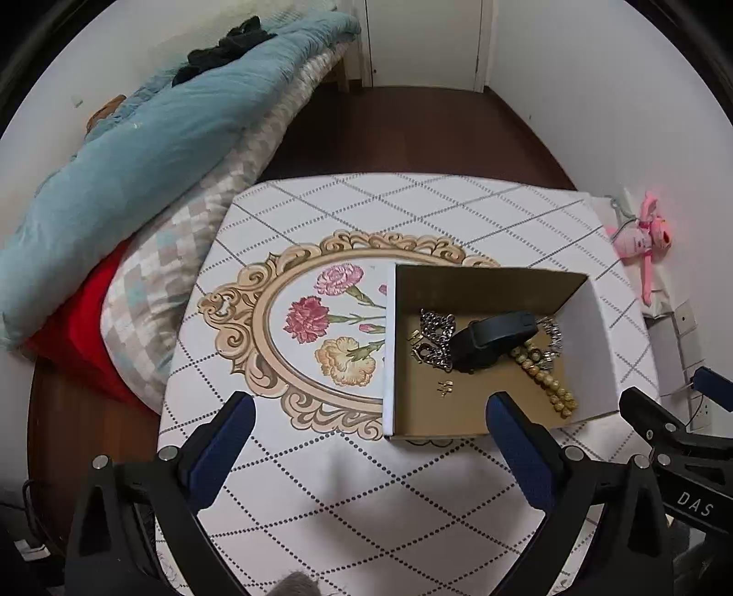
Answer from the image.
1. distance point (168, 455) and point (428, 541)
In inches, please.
8.1 in
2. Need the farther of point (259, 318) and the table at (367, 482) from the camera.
point (259, 318)
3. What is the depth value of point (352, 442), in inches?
8.3 in
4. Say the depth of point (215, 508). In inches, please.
7.1 in
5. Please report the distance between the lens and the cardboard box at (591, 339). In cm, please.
18.2 cm
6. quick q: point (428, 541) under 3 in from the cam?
no
